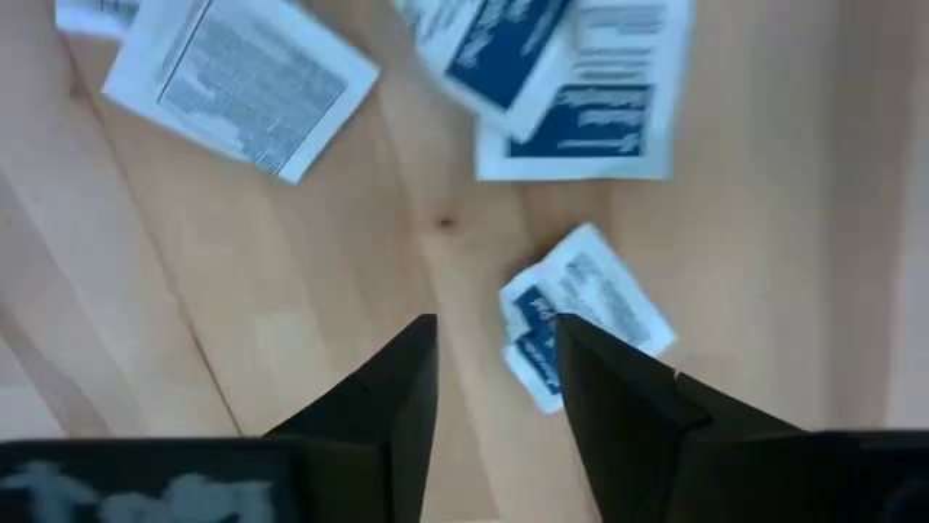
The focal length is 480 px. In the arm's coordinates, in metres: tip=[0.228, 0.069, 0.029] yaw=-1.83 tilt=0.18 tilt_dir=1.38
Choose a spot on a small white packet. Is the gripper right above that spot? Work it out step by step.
Small white packet: pixel (582, 284)
Spot straight below the gripper: (520, 274)
Gap right in the picture: about 0.018 m
Gap up in the picture: about -0.002 m
Picture right, in the arm's axes = (cos(yaw), sin(yaw)) = (cos(-1.83), sin(-1.83)) = (-0.256, -0.967)
Picture up, in the arm's axes = (-sin(yaw), cos(yaw)) = (0.967, -0.256)
Move = gap right * picture right + gap up * picture up = 0.018 * (-0.256, -0.967) + (-0.002) * (0.967, -0.256) = (-0.007, -0.017) m
New position = tip + move = (0.228, 0.069) + (-0.007, -0.017) = (0.221, 0.052) m
Distance to move = sqrt((-0.007)^2 + (-0.017)^2) = 0.018 m
Lined up (within 0.02 m)? 0.018 < 0.02, so yes
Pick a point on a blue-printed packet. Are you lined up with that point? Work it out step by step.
Blue-printed packet: pixel (495, 50)
Spot straight below the gripper: (520, 274)
Gap right in the picture: about -0.009 m
Gap up in the picture: about 0.063 m
Picture right, in the arm's axes = (cos(yaw), sin(yaw)) = (cos(-1.83), sin(-1.83)) = (-0.256, -0.967)
Picture up, in the arm's axes = (-sin(yaw), cos(yaw)) = (0.967, -0.256)
Move = gap right * picture right + gap up * picture up = -0.009 * (-0.256, -0.967) + 0.063 * (0.967, -0.256) = (0.063, -0.007) m
New position = tip + move = (0.228, 0.069) + (0.063, -0.007) = (0.291, 0.062) m
Distance to move = sqrt(0.063^2 + (-0.007)^2) = 0.063 m
Lined up (within 0.02 m)? 0.063 >= 0.02, so no
